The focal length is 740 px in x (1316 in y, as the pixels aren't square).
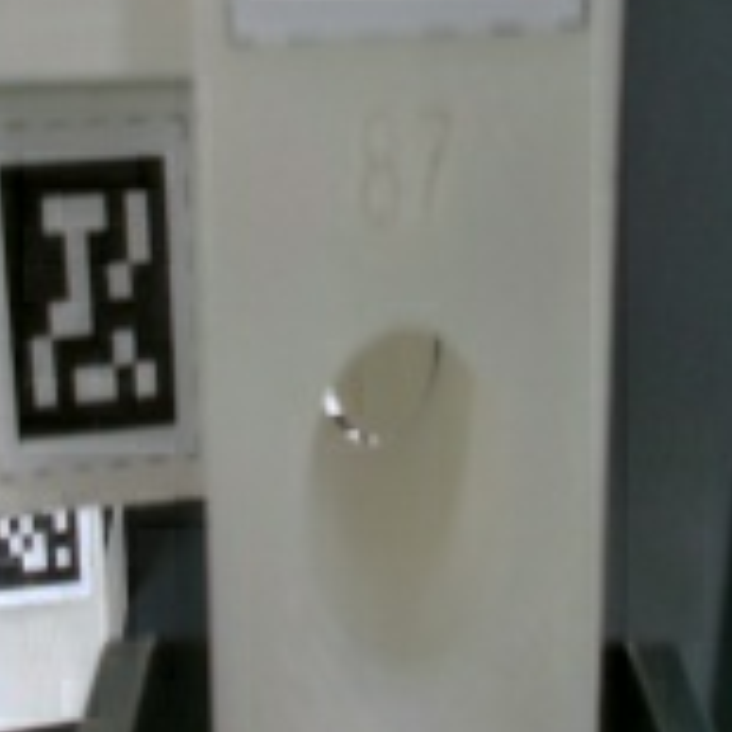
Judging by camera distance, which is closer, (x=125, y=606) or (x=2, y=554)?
(x=2, y=554)

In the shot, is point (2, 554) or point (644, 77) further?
point (644, 77)

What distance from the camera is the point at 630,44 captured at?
19.4 centimetres

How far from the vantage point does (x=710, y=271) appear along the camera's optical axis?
0.681 ft

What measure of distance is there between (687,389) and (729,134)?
0.04 m

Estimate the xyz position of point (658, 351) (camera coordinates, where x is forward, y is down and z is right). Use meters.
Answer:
(0.210, -0.002, 0.080)

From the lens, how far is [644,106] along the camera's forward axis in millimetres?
197

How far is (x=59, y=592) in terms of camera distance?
16.8 cm

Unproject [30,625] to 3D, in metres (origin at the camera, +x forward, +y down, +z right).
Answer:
(0.168, 0.033, -0.076)

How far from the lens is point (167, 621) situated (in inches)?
8.10

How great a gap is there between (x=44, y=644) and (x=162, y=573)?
38 millimetres

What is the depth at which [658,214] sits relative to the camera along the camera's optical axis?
20.3 cm

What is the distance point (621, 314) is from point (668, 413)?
2.3 cm

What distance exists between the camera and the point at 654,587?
0.22 m

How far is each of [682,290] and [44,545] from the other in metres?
0.17

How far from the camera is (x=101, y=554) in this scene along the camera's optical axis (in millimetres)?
169

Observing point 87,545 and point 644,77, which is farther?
point 644,77
